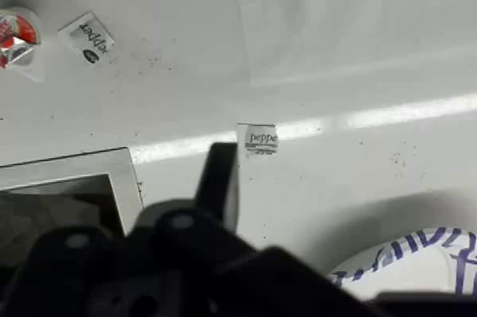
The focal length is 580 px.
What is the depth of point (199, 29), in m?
0.373
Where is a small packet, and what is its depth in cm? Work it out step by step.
Pixel: (84, 35)
Opposite edges: (74, 21), (107, 63)
Apparent size = sqrt((107 - 74)**2 + (63 - 21)**2) = 53 px
True size ~ 3.2 cm
Depth = focal length * true size / apparent size = 580 * 3.2 / 53 = 35.0 cm
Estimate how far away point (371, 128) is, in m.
0.417
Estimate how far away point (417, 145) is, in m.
0.427
